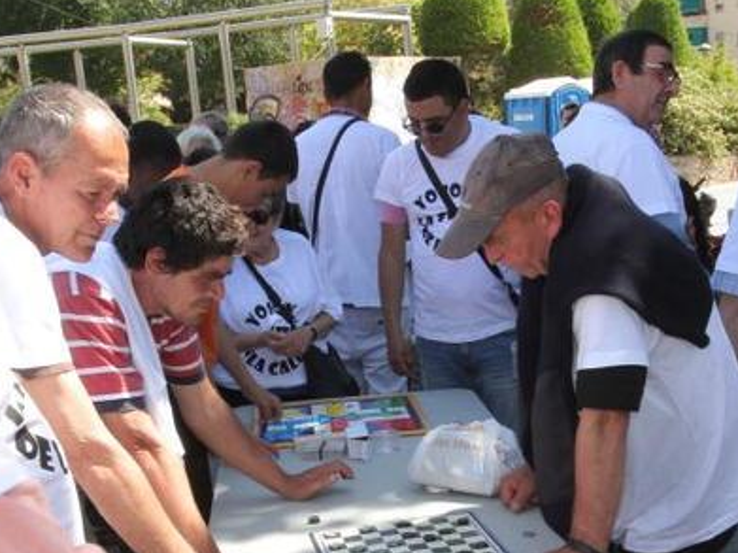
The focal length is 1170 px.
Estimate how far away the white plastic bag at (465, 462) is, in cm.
278.3
